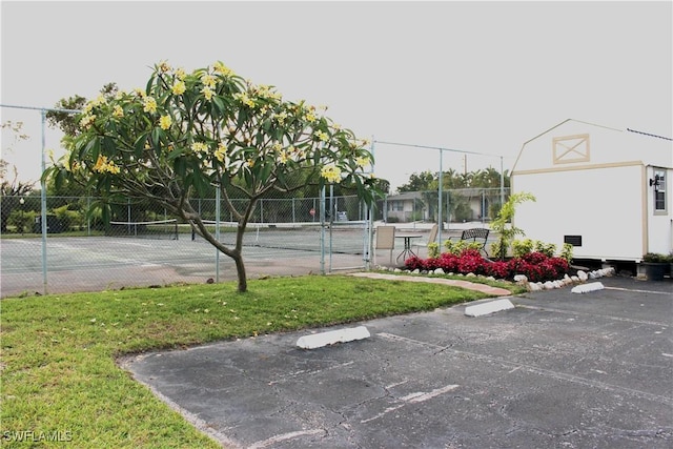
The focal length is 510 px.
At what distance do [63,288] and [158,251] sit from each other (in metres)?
7.95

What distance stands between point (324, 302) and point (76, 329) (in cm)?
323

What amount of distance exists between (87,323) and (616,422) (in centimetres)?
534

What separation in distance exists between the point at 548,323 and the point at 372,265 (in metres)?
5.47

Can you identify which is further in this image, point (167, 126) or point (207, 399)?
point (167, 126)

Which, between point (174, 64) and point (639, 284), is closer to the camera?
point (174, 64)

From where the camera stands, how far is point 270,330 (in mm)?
5980

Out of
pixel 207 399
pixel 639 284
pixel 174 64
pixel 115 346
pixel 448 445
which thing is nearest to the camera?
pixel 448 445

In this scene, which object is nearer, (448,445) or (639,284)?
(448,445)

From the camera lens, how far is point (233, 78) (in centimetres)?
617

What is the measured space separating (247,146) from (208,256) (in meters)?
9.80

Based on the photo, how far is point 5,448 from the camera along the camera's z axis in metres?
2.84

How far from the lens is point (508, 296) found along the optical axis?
28.9ft

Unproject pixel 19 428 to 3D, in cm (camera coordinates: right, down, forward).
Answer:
(-193, 124, 308)

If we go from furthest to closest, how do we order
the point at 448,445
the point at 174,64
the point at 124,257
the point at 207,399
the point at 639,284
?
the point at 124,257 > the point at 639,284 > the point at 174,64 > the point at 207,399 > the point at 448,445

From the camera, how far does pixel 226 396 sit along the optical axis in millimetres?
3881

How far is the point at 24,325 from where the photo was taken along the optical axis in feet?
18.4

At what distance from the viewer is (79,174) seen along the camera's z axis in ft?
20.3

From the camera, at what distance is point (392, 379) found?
435cm

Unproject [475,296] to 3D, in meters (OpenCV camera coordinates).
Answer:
(2.34, 1.20, 8.47)

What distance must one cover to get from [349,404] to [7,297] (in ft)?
20.7

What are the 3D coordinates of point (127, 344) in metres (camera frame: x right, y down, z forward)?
(-2.11, 1.21, 5.10)

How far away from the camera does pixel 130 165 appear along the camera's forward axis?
6113 mm
